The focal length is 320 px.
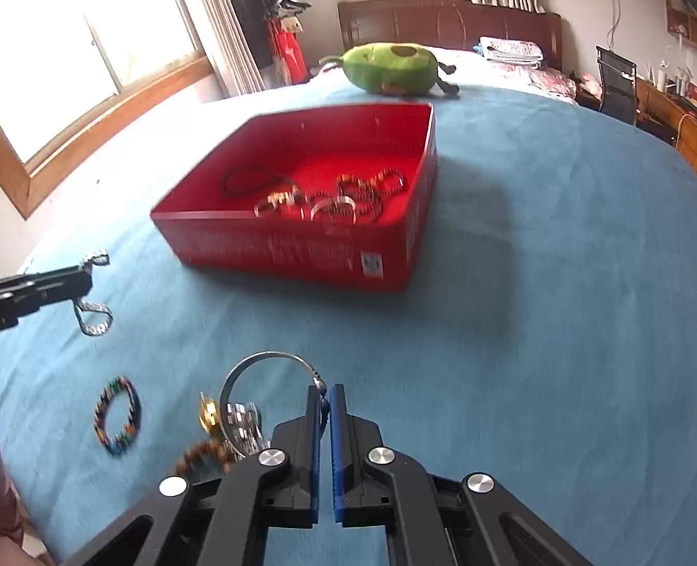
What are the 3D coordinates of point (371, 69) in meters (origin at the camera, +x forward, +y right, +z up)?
(0.496, 0.051, 0.396)

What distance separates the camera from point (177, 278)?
11.68 inches

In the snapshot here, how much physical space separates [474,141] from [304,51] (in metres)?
2.757

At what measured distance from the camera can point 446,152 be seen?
0.364 metres

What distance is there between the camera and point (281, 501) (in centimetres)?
6.2

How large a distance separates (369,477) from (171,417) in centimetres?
19.8

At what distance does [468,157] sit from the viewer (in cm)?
35.1

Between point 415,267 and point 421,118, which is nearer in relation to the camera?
point 415,267

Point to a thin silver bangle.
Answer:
[267,364]

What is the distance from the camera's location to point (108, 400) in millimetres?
215

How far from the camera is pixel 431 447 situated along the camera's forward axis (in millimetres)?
166

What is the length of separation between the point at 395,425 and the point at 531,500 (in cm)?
10.1

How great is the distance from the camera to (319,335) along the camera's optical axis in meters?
0.228

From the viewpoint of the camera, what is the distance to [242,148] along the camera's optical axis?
0.384m

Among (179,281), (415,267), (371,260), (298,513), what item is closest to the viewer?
(298,513)

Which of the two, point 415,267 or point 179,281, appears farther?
point 179,281

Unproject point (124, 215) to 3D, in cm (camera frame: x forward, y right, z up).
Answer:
(42.9, -36.8, 12.2)

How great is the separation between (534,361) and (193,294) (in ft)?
0.959
